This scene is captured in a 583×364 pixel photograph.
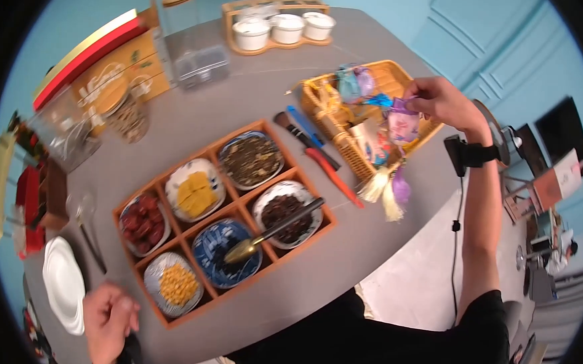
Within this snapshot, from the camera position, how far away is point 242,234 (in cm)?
30.0

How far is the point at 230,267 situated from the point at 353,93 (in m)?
0.422

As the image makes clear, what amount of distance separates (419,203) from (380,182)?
146mm

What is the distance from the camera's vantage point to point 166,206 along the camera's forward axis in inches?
10.66

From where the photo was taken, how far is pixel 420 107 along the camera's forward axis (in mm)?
244

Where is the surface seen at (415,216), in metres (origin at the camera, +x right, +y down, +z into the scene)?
(0.267, 0.073, 0.379)

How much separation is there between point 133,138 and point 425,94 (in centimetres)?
56.0

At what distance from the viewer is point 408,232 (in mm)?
372

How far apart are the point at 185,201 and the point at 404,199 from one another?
41.3 centimetres

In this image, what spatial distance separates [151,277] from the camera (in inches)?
9.43

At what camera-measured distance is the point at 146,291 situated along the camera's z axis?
0.216m

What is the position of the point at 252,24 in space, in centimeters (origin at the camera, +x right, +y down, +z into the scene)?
(-10.6, -41.2, 41.2)

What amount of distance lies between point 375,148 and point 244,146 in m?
0.253

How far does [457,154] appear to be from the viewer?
10.02 inches

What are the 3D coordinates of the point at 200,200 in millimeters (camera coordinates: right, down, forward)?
(-139, 27, 290)

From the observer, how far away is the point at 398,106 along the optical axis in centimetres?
27.5

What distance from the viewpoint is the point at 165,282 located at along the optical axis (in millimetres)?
253

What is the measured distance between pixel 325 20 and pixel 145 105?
547 mm
